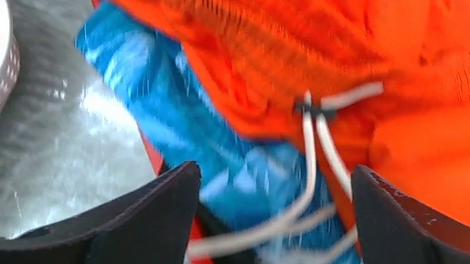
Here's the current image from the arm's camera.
from the fingertips, is the orange fabric at (285, 3) under 80 mm away
Reply YES or NO. Answer: NO.
The blue garment at (252, 179): nearer than 170 mm to the end effector's fingertips? Reply YES or NO. Answer: YES.
